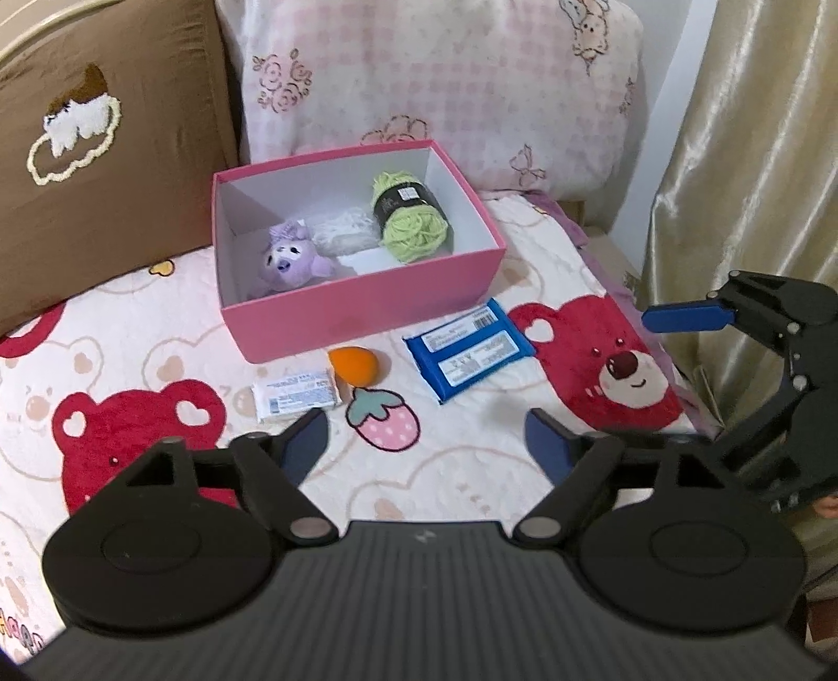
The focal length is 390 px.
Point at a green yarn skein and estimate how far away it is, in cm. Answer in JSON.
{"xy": [414, 232], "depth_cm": 43.5}
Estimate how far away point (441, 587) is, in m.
0.04
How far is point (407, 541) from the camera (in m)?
0.06
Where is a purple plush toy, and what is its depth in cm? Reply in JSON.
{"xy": [292, 261], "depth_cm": 41.7}
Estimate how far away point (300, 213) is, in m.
0.49
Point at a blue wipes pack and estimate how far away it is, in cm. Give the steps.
Position in the image: (458, 353)
Edge pixels: (455, 319), (485, 377)
Size in the image = √((485 - 455)² + (377 - 319)²) = 65 px
Real size ≈ 7.4 cm
Depth = focal length · real size / size in the image = 390 · 7.4 / 65 = 44.4 cm
